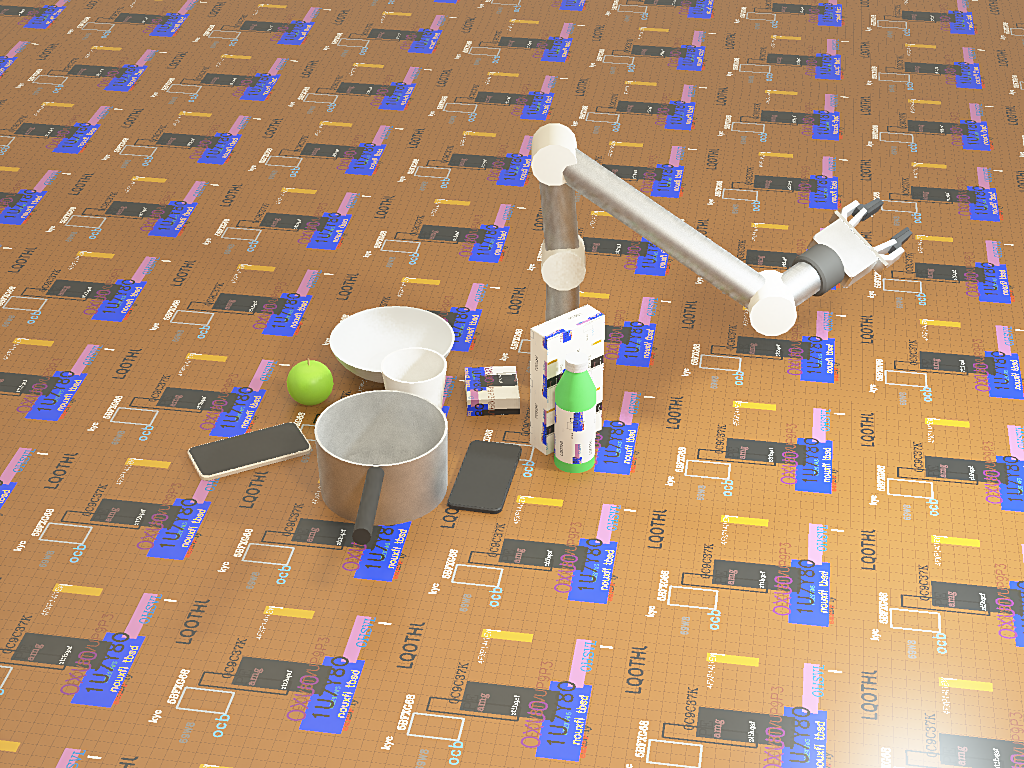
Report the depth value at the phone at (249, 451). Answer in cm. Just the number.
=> 242
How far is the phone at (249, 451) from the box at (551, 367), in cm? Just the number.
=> 42
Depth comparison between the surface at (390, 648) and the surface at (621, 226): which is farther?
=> surface at (621, 226)
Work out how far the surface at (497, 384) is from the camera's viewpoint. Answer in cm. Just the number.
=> 252
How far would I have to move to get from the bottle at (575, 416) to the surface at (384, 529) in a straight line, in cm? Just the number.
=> 29
